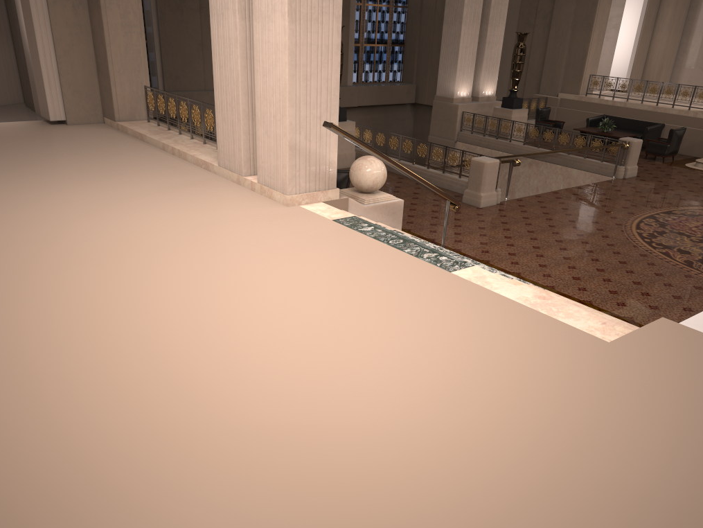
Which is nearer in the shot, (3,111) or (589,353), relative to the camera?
(589,353)

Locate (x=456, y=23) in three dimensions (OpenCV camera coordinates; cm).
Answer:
(277, -627, 1691)

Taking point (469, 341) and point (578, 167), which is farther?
point (578, 167)

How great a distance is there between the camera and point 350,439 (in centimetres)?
315

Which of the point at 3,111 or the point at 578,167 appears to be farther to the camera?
the point at 3,111

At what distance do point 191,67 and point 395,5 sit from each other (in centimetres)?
896

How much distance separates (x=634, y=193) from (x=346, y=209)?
770 centimetres

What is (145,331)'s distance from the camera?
418 centimetres

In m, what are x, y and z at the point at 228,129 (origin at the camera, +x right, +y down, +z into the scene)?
(-1.56, -1.69, 7.99)

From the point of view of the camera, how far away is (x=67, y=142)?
1009cm

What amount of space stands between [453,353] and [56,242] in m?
3.90

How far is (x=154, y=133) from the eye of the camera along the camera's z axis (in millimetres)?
10467

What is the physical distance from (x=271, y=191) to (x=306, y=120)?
3.10ft

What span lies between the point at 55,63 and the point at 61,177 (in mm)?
4267

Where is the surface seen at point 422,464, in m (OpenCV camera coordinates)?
(0.36, 1.01, 2.98)

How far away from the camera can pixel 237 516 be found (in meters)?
2.59

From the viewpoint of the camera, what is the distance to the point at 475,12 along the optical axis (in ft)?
55.6

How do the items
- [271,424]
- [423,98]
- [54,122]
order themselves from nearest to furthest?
[271,424]
[54,122]
[423,98]

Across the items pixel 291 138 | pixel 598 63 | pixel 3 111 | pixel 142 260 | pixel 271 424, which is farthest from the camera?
pixel 598 63

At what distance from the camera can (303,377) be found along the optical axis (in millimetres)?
3704

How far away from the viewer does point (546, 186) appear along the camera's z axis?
15.4 meters

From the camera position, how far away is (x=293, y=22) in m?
6.58

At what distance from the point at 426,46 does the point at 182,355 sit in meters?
22.7
